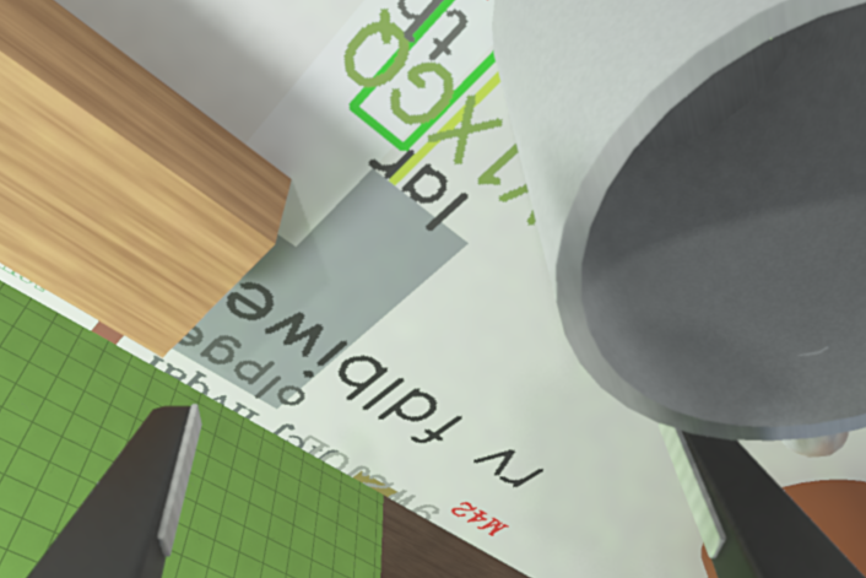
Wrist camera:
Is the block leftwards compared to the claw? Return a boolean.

True

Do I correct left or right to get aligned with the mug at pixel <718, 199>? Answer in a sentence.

Relative to my fingers, the mug at pixel <718, 199> is on my right.

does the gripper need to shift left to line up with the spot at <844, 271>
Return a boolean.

False

